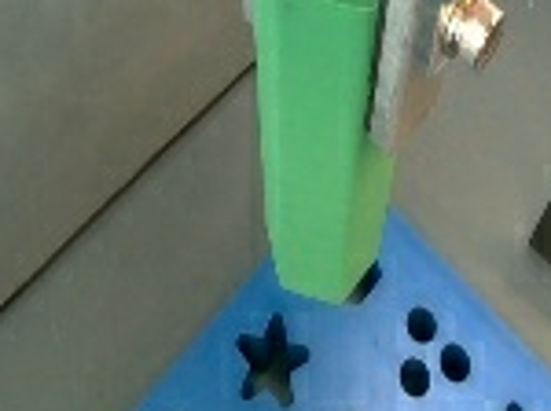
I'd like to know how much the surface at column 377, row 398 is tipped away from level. 1°
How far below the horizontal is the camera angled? 59°
